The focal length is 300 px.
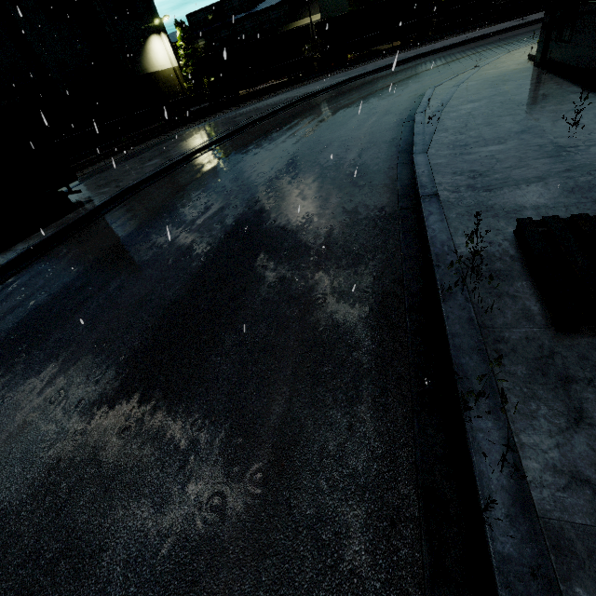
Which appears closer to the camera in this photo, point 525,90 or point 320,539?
point 320,539

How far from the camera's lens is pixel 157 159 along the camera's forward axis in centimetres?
1603

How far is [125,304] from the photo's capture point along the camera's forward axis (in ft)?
19.3

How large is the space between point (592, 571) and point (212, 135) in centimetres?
2086

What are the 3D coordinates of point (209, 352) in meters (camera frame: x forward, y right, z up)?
(4.30, -1.27, -0.79)

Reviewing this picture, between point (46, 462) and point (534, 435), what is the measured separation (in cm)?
509

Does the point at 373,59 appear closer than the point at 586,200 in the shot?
No

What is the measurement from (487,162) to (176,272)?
275 inches

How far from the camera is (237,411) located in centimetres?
346

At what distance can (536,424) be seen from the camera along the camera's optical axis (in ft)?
7.89

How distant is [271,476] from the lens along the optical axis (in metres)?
2.84

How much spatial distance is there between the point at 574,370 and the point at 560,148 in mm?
5641

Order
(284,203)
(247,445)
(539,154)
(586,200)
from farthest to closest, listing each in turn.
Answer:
(284,203), (539,154), (586,200), (247,445)

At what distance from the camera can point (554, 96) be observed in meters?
8.43

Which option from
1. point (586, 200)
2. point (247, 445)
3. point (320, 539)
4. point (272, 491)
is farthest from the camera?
point (586, 200)

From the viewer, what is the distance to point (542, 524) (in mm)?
1960

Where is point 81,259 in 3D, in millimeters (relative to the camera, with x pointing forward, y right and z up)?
(8320, -6045, 1079)

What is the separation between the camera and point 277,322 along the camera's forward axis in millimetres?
4441

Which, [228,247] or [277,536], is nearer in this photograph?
[277,536]

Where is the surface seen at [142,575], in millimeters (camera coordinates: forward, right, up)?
(2488, -1295, -2313)

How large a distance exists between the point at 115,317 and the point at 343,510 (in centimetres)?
513

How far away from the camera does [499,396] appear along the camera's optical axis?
103 inches

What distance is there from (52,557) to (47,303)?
575 cm
